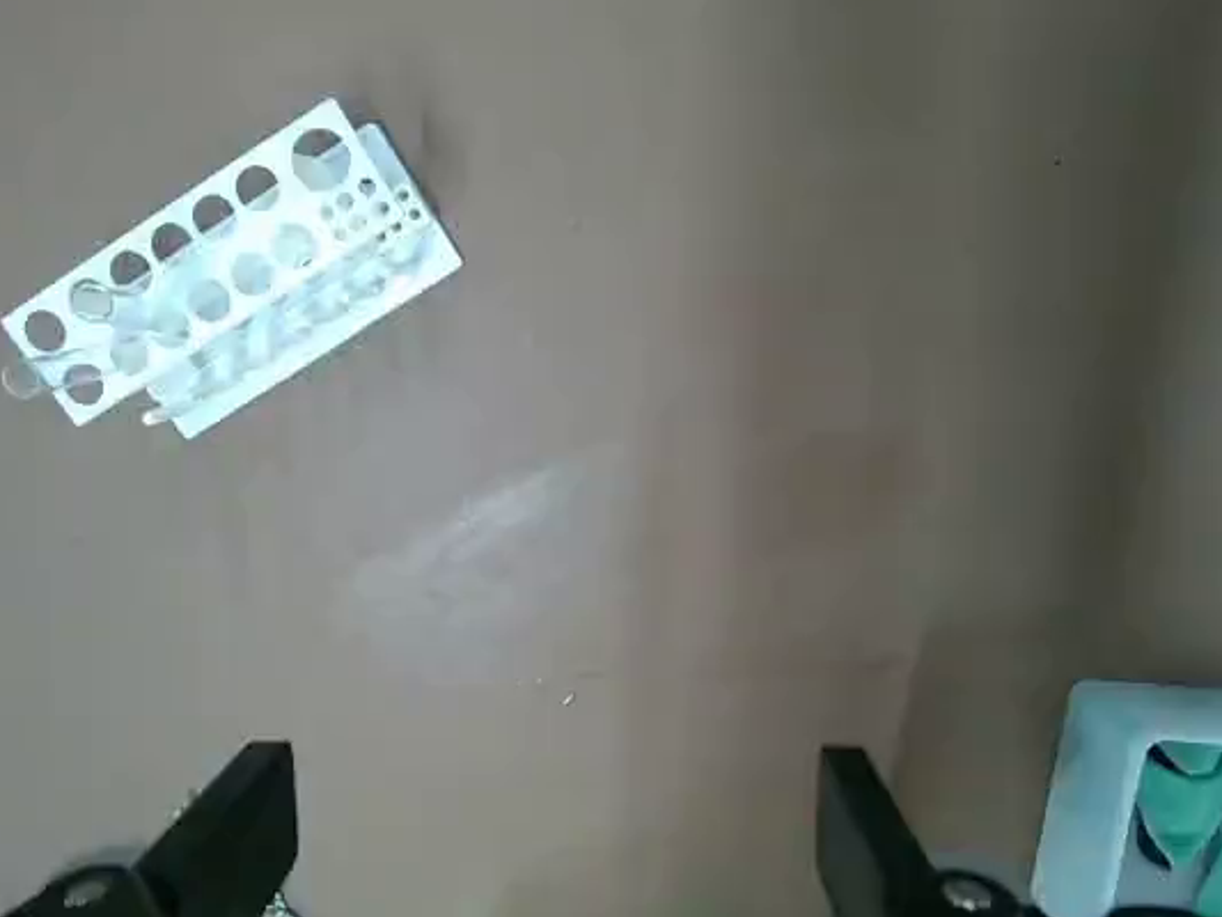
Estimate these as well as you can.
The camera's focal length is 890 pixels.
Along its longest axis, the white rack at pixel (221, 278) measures 24.0 cm.
